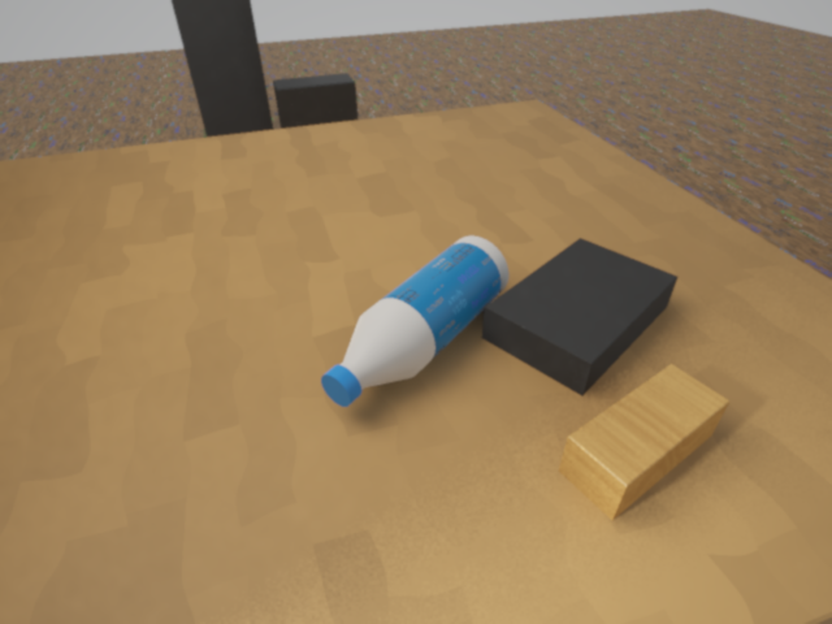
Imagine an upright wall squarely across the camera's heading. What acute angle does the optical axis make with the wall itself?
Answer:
About 51 degrees
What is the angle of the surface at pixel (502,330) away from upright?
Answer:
About 0 degrees
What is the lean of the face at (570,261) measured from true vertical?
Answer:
About 90 degrees
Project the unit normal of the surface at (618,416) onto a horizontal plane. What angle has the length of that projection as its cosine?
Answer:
About 90 degrees
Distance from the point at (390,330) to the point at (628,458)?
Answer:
About 7 inches
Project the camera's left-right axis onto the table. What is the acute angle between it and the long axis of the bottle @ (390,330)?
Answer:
About 53 degrees
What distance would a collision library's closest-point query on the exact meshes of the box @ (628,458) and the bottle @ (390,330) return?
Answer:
About 5 inches
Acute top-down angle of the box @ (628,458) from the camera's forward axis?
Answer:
About 55 degrees
